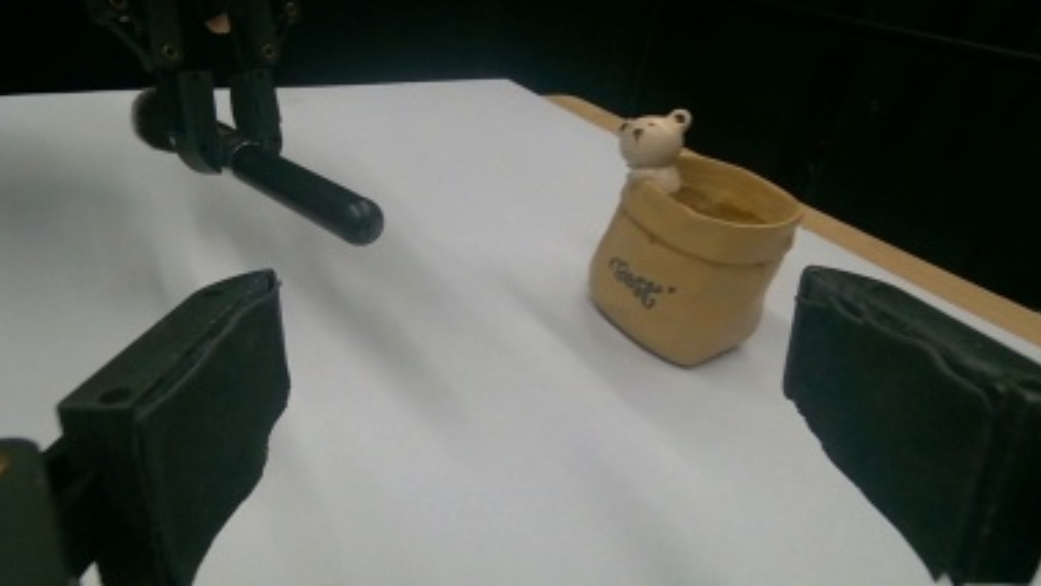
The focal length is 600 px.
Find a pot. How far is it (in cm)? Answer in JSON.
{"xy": [694, 269], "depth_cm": 25.5}
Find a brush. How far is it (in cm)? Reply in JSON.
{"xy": [308, 198], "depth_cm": 20.9}
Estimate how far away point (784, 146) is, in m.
1.512
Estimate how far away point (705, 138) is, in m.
1.666
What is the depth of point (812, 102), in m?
1.436
